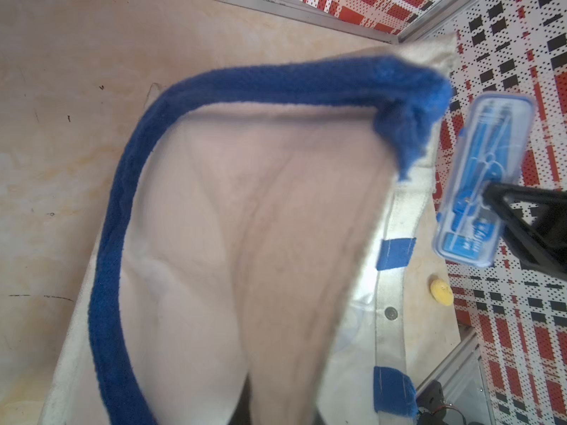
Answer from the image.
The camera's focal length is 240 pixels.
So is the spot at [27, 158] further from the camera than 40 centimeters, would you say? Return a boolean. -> false
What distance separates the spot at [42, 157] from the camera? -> 23 centimeters
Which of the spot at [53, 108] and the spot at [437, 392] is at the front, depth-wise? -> the spot at [53, 108]
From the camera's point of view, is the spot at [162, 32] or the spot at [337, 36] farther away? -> the spot at [337, 36]
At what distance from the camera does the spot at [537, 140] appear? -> 50 centimeters
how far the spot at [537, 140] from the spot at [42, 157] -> 81 centimeters
